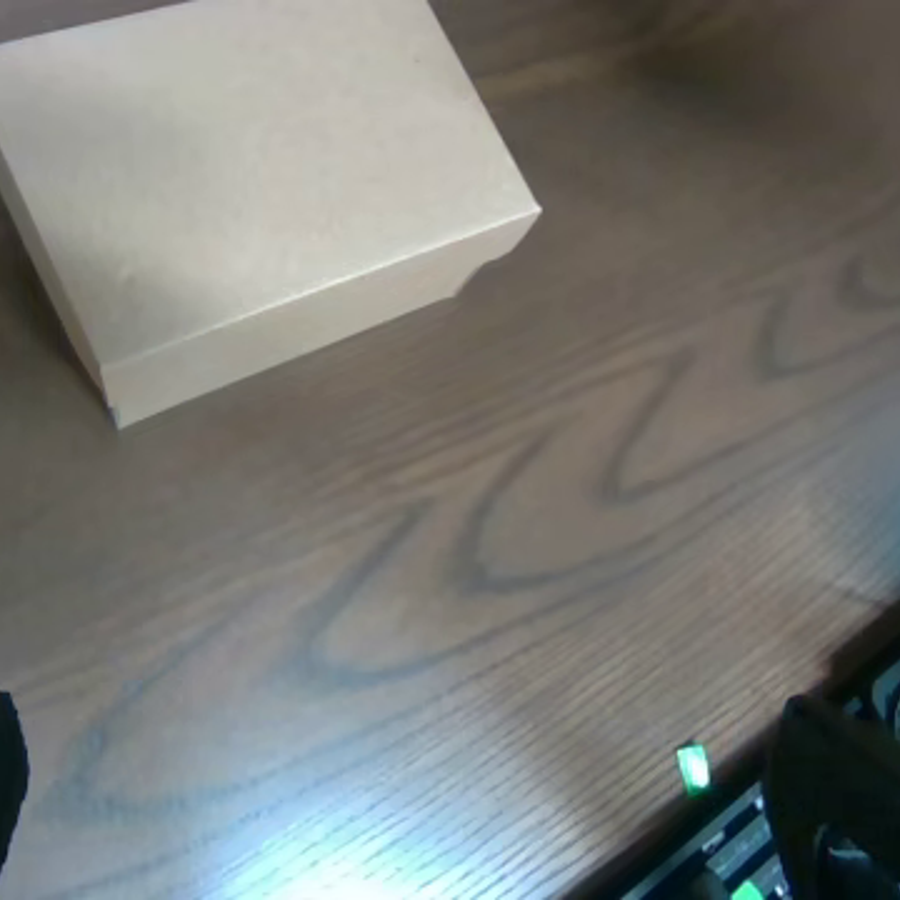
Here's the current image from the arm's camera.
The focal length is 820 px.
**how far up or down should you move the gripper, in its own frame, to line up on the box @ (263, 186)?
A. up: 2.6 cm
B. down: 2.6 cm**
A

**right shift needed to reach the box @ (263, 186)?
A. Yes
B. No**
B

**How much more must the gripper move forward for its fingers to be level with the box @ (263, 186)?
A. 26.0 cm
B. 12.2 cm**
A

